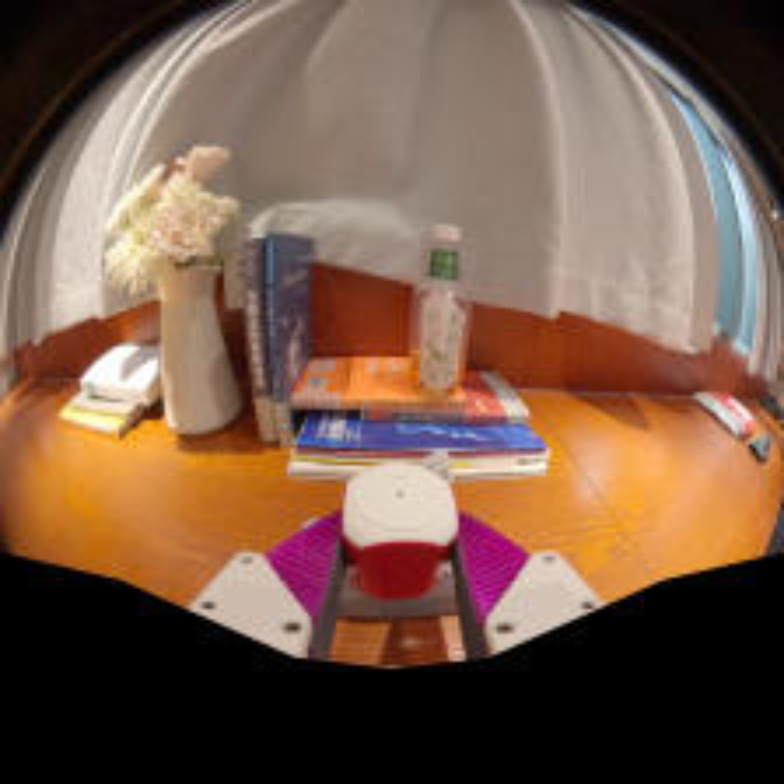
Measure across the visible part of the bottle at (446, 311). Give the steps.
True size ≈ 5.7 cm
Opposite edges: (415, 308), (467, 314)
Size in the image = √((467 − 415)² + (314 − 308)²) = 52 px
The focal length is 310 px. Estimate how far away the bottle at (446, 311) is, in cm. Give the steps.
Distance from the camera = focal length × true size / size in the image = 310 × 5.7 / 52 = 34.0 cm
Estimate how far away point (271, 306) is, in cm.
27.7
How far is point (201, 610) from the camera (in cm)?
5.6
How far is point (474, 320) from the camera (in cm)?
47.5
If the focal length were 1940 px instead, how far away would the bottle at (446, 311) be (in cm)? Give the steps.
Distance from the camera = focal length × true size / size in the image = 1940 × 5.7 / 52 = 212.7 cm
